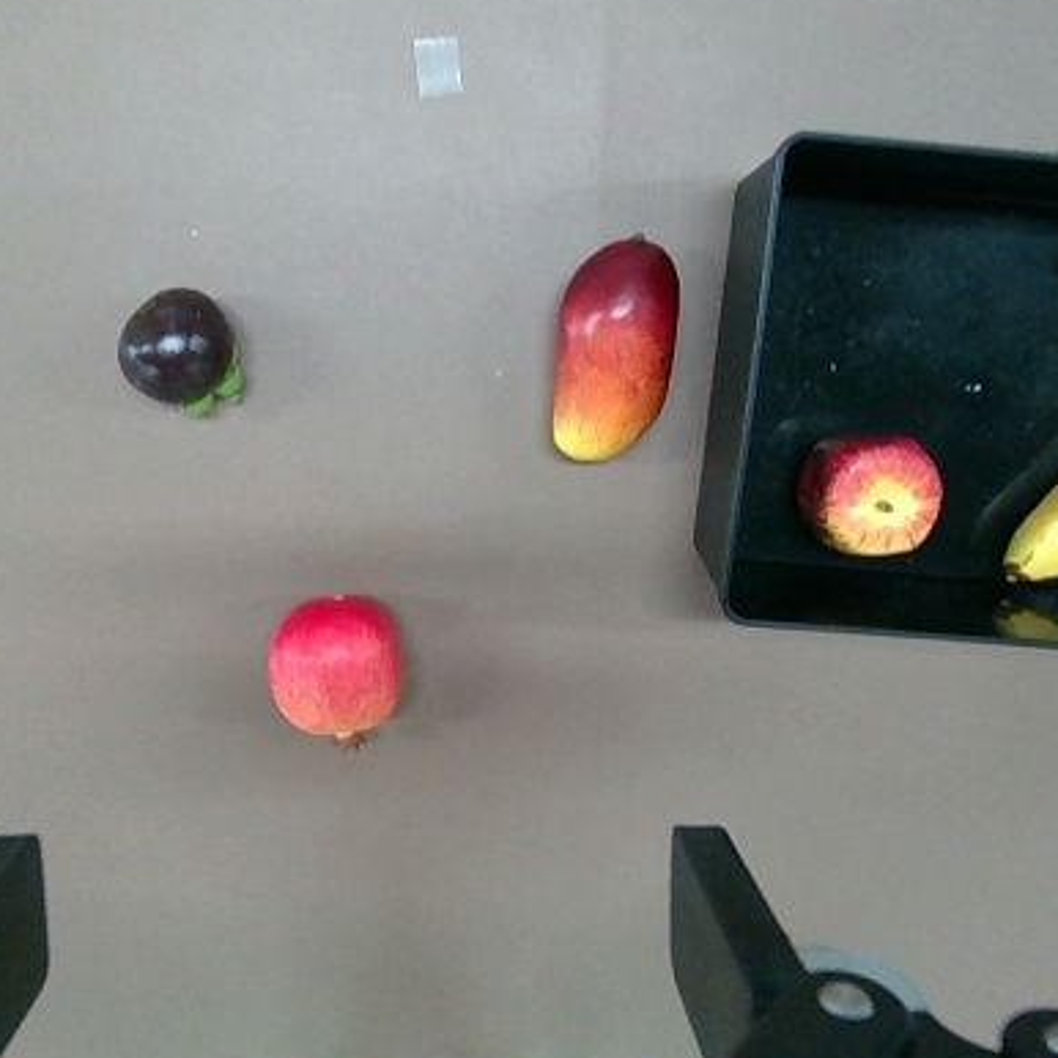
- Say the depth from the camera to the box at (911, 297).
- 60 cm.
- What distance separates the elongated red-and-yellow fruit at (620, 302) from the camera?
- 55 cm.
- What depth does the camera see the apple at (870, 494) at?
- 56 cm.
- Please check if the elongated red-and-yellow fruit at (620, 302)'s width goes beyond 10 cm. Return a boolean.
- False
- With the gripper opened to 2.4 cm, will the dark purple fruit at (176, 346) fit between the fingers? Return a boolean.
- False
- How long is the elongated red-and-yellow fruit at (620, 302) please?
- 12 cm.
